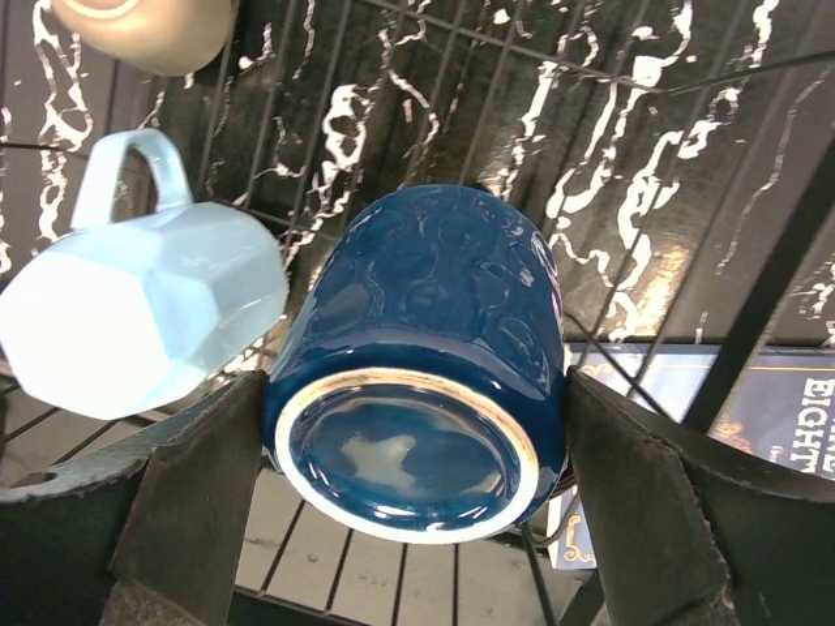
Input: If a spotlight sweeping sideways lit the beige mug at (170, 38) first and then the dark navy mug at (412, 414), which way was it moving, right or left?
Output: Right.
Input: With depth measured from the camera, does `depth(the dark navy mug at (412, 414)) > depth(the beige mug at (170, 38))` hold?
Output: No.
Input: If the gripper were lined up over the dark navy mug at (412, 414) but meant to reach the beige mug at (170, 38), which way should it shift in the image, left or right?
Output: Left.
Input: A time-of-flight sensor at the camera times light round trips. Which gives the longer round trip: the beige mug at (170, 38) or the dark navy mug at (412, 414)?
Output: The beige mug.
